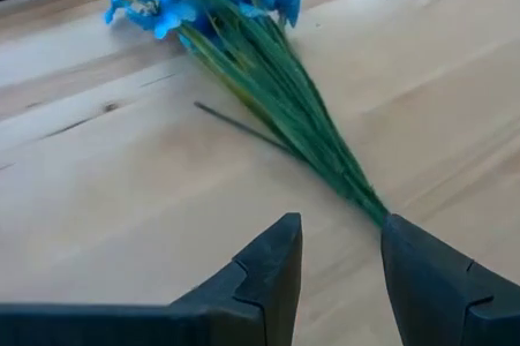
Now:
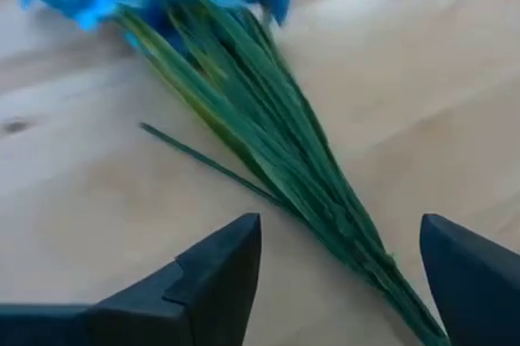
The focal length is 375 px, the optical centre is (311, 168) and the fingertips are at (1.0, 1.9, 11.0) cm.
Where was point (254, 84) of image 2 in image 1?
[273, 70]
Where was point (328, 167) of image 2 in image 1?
[326, 127]
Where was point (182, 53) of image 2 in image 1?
[222, 50]
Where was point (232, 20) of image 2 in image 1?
[256, 24]
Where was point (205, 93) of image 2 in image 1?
[240, 78]
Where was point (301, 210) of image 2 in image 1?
[308, 157]
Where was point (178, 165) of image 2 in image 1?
[220, 130]
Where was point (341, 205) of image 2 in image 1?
[336, 152]
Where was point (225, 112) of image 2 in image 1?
[253, 91]
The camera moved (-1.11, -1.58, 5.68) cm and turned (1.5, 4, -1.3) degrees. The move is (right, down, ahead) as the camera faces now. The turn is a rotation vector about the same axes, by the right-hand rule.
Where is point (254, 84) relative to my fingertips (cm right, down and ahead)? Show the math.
Match in image 1: (273, 70)
Lens distortion: small
With the camera's turn undone = (273, 70) rotated by (-1.5, -4, 1.3) degrees = (249, 78)
Shift in y = 78 − 84 = -6 px, too small to triangulate
Depth by eye ≈ 15.0 cm
Right of the camera = (x − centre x) × depth ÷ focal length = (254 − 311) × 15.0 ÷ 375 = -2.3 cm
Down from the camera = (y − centre y) × depth ÷ focal length = (84 − 168) × 15.0 ÷ 375 = -3.4 cm
From the fingertips = (right, down, depth) − fingertips = (-2.3, -3.4, 15.0) − (1.0, 1.9, 11.0) = (-3.3, -5.3, 4.0) cm
Would closing now pinch that exact spot? no
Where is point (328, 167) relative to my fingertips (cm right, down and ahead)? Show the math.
Match in image 1: (326, 127)
Lens distortion: small
With the camera's turn undone = (326, 127) rotated by (-1.5, -4, 1.3) degrees = (301, 137)
Shift in y = 137 − 167 = -30 px
Pixels from centre = 137 − 168 = -31 px
Depth = (focal length × move down − pixels from centre × move ahead) ÷ shift = (375 × (-1.58) − (-31) × 5.68) ÷ (-30) = (-592.5 − (-176.08)) ÷ (-30) = -416.42 ÷ (-30) = 13.9 cm
Right of the camera = (x − centre x) × depth ÷ focal length = (328 − 311) × 13.9 ÷ 375 = 0.6 cm
Down from the camera = (y − centre y) × depth ÷ focal length = (167 − 168) × 13.9 ÷ 375 = 0.0 cm
From the fingertips = (right, down, depth) − fingertips = (0.6, 0.0, 13.9) − (1.0, 1.9, 11.0) = (-0.4, -1.9, 2.9) cm
Would closing now pinch that exact spot? no
